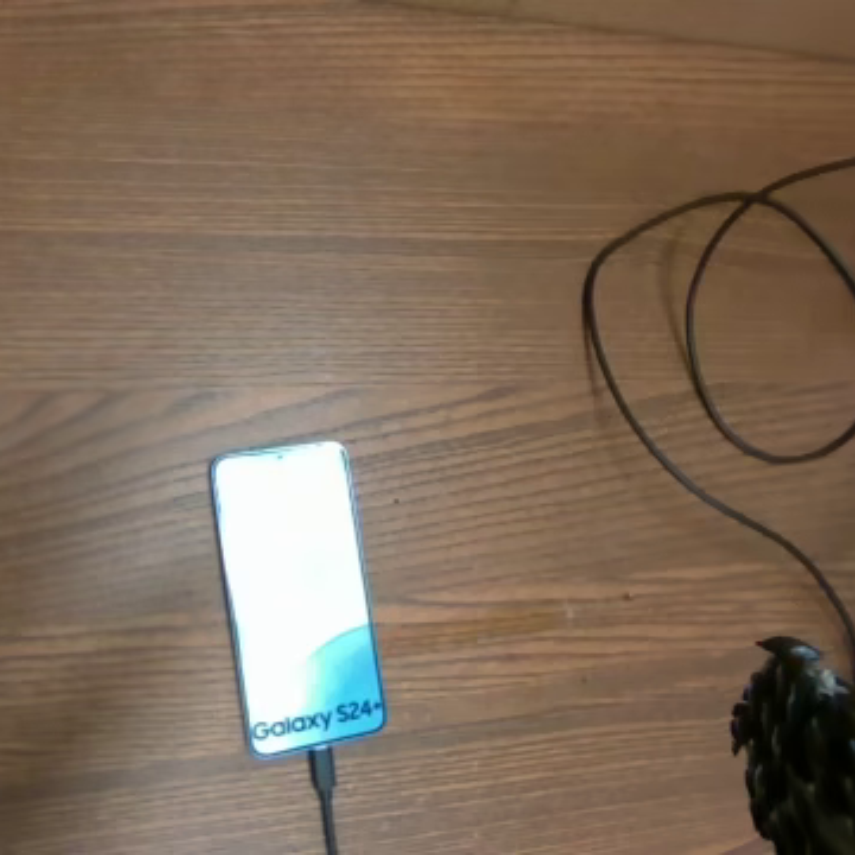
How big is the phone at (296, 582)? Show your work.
True size ~ 15.7 cm
Opposite edges: (277, 449), (319, 745)
Size in the image = sqrt((319 - 277)**2 + (745 - 449)**2) = 299 px
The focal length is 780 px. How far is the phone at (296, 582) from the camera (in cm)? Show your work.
Depth = focal length * true size / size in the image = 780 * 15.7 / 299 = 41.0 cm
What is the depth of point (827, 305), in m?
0.550
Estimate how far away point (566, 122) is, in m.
0.518
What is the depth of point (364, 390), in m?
0.449
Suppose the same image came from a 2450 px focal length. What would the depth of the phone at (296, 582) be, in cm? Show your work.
Depth = focal length * true size / size in the image = 2450 * 15.7 / 299 = 128.6 cm
